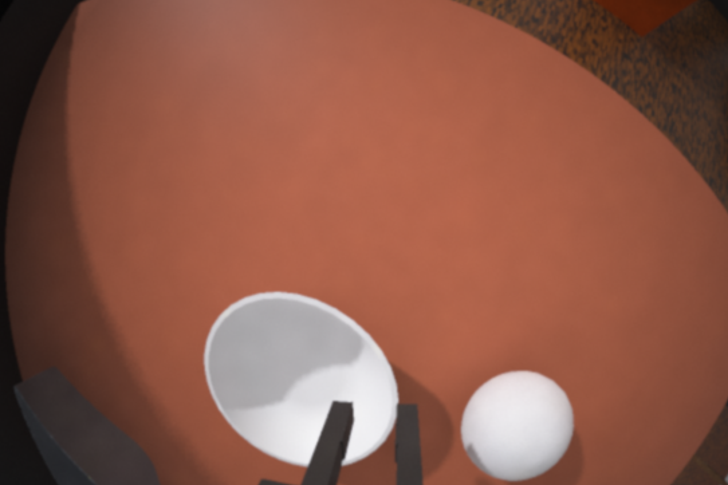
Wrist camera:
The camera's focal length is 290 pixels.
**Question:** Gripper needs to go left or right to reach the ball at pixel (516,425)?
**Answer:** Right

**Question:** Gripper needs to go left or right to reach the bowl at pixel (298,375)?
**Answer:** Left

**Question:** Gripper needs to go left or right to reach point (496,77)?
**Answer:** Right

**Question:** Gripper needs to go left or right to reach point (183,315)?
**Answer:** Left

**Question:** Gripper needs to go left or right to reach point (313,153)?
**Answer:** Left

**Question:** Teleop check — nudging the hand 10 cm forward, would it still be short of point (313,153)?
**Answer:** No

